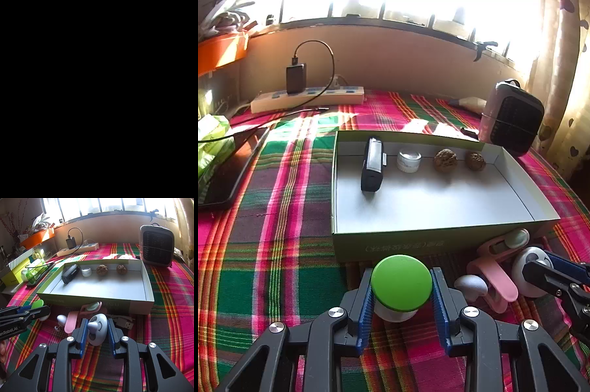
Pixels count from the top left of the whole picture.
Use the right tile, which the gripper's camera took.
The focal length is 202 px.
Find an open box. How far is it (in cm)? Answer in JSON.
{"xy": [435, 243], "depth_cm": 15.1}
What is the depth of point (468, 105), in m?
0.46
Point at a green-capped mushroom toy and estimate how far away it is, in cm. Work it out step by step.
Position in the image: (400, 282)
Opposite edges: (372, 292), (432, 283)
Size in the image = sqrt((432 - 372)**2 + (292 - 283)**2) = 61 px
True size ~ 3.2 cm
Depth = focal length * true size / size in the image = 202 * 3.2 / 61 = 10.6 cm
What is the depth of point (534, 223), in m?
0.17
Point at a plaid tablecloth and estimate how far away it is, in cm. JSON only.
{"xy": [238, 261], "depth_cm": 12.1}
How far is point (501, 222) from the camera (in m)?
0.21
